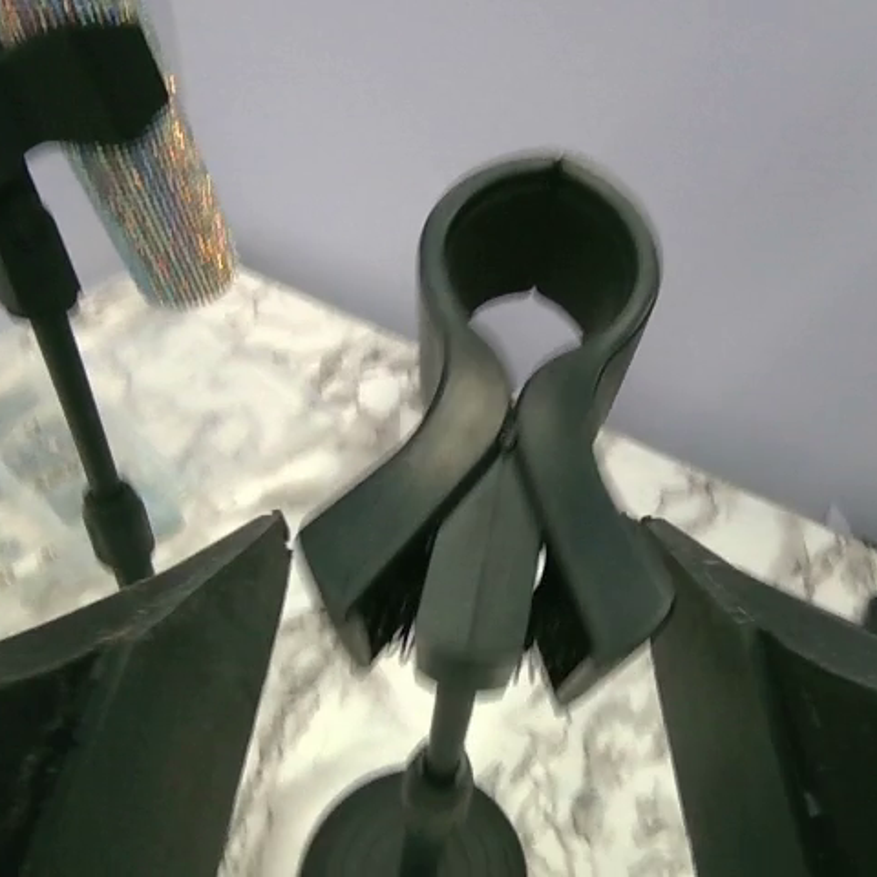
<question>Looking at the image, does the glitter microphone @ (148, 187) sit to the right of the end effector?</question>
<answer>no</answer>
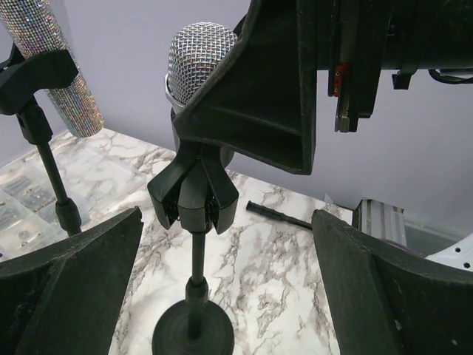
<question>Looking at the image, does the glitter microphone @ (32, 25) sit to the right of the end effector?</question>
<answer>no</answer>
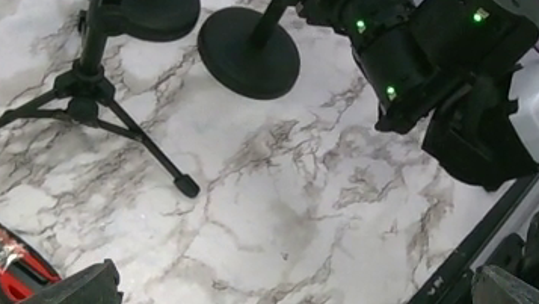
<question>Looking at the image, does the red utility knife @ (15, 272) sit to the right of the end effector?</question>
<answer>no</answer>
